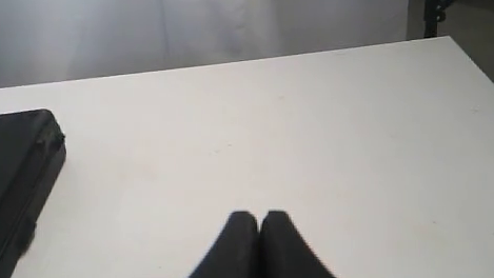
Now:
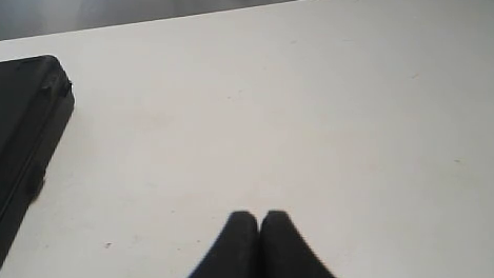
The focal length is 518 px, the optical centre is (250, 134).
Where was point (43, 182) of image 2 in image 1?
[33, 237]
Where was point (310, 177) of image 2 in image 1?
hidden
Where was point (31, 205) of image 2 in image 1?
[19, 261]
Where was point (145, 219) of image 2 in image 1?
[134, 275]
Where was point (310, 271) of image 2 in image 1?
on the gripper
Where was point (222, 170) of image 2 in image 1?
[210, 225]
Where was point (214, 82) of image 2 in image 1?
[204, 136]
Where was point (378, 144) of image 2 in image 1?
[361, 203]
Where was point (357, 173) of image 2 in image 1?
[340, 231]
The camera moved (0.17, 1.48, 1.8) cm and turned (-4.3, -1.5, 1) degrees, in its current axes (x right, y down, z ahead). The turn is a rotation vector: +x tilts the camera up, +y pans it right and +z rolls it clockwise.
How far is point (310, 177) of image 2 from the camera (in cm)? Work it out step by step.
In image 1: hidden, so can't triangulate
Estimated depth ≈ 39.2 cm
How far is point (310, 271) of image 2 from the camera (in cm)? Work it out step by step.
In image 1: it moves with the camera, so can't triangulate
Estimated depth ≈ 8.8 cm
